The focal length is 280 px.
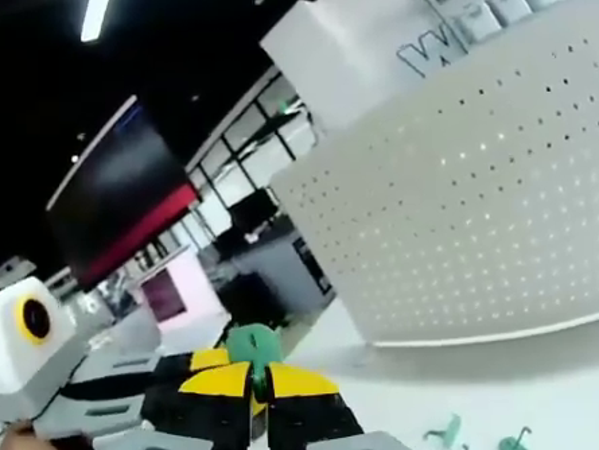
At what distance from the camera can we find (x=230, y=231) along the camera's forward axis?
2983mm

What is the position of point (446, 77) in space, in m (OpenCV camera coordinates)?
(0.158, -0.151, 0.239)

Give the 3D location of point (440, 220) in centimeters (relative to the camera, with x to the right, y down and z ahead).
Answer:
(17.6, -0.6, 32.3)

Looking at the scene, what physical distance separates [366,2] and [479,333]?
2872mm

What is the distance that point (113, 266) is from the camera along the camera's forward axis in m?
0.711

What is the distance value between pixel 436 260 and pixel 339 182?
0.171 metres

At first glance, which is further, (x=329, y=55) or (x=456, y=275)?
(x=329, y=55)

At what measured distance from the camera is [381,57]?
2.316 m

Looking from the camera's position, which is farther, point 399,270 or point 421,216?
point 399,270

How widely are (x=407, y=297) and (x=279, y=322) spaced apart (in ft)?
7.997

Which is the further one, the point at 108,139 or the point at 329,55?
the point at 329,55

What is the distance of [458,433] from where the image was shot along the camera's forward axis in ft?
0.786

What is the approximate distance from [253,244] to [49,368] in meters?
2.718

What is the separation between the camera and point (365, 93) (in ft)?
7.870

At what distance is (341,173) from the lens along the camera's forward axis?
0.379 meters

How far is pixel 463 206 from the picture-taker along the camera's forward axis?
29.7 cm

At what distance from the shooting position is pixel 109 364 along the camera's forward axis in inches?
5.07

